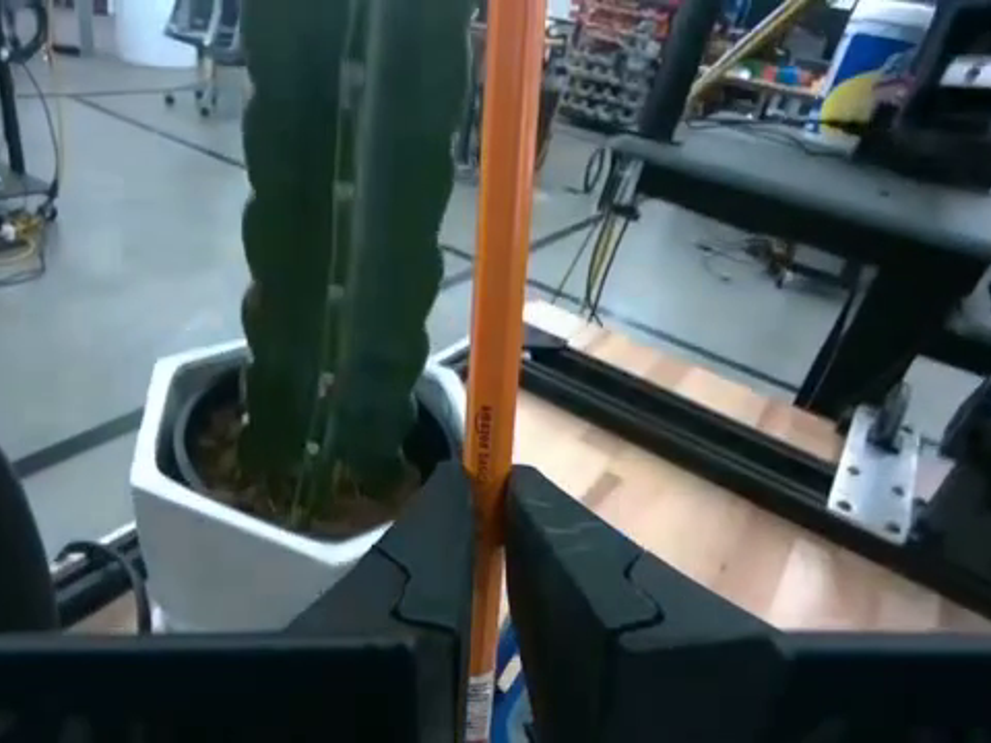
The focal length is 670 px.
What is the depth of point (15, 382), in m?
1.68
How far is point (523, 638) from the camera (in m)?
0.08
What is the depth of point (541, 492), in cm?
9.3
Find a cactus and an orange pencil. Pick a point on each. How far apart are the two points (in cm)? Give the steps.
Cactus: at (354, 60), depth: about 17.9 cm
Orange pencil: at (515, 34), depth: about 8.6 cm
Offset in the image plane: about 5.1 cm
Depth offset = 17.9 - 8.6 = 9.3 cm
Total distance = sqrt(offset in the image plane^2 + depth offset^2) = sqrt(5.1^2 + 9.3^2) = 10.6 cm
